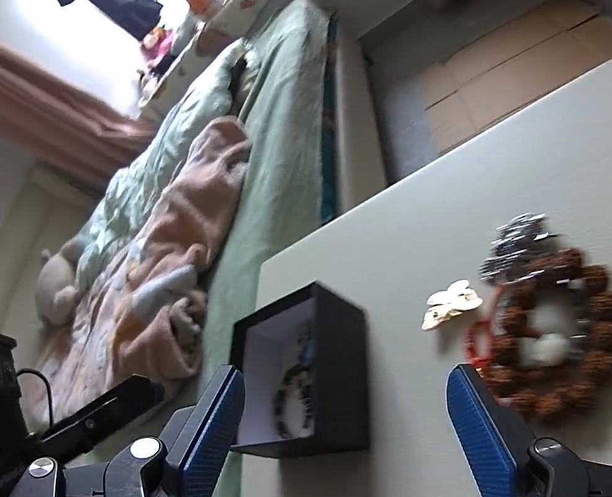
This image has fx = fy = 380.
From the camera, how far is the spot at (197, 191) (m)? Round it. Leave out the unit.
0.63
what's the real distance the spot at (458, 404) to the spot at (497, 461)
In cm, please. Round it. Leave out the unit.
3
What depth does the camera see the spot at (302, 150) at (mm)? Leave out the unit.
697
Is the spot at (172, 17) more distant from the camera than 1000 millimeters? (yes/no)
yes
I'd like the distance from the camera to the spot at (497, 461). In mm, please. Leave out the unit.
66
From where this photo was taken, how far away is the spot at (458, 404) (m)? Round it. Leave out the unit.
0.09
